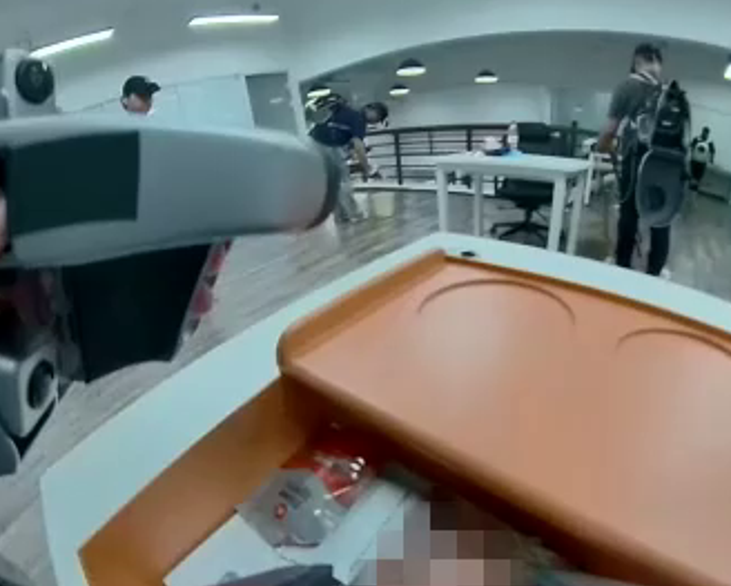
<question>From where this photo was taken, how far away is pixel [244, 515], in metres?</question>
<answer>0.139 metres</answer>
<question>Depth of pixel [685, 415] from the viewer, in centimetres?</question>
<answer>8.2 centimetres</answer>
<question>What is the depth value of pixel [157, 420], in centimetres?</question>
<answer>24.7 centimetres</answer>
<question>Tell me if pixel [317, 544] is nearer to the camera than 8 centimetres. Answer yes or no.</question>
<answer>No</answer>
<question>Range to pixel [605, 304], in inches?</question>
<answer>6.1 inches</answer>
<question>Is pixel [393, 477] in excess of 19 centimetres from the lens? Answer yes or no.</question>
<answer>No</answer>
